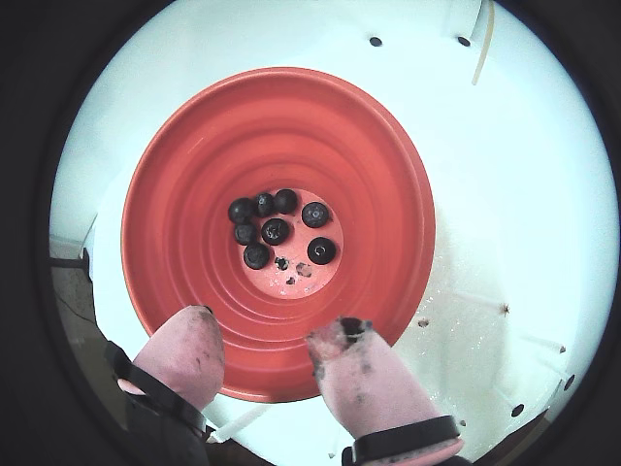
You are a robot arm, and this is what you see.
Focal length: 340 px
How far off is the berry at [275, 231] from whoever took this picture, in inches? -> About 8.4 in.
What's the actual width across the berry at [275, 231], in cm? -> About 1.8 cm.
